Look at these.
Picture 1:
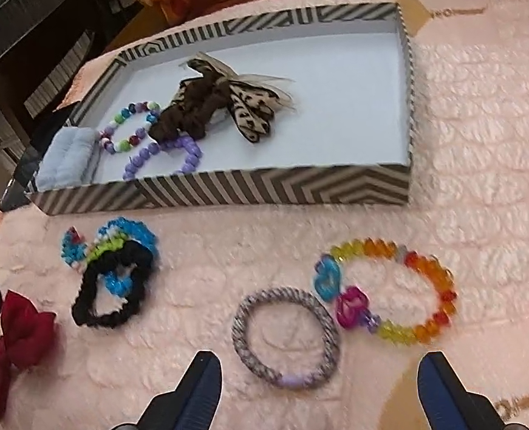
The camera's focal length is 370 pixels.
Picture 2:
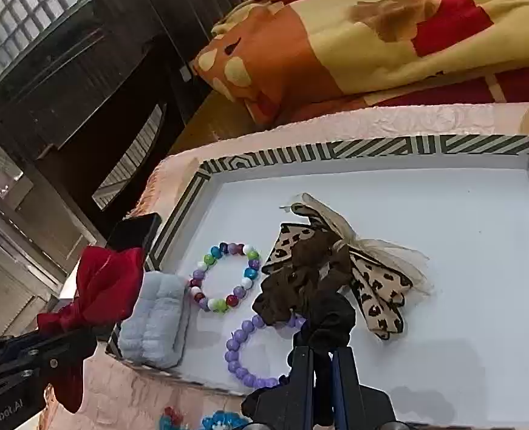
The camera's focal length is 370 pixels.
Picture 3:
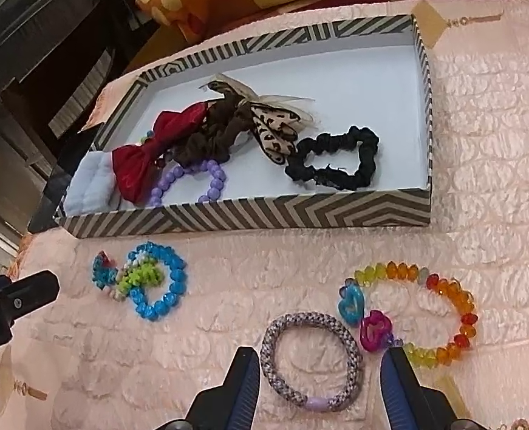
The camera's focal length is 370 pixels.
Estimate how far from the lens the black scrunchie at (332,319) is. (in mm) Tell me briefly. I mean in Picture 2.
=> Roughly 129 millimetres.
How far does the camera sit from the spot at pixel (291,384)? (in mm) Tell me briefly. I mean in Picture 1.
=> Looks like 175 millimetres.
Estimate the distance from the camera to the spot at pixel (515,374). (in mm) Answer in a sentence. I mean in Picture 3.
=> It's 147 millimetres away.
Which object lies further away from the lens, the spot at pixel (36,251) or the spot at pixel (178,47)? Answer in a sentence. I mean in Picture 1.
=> The spot at pixel (178,47) is the farther one.
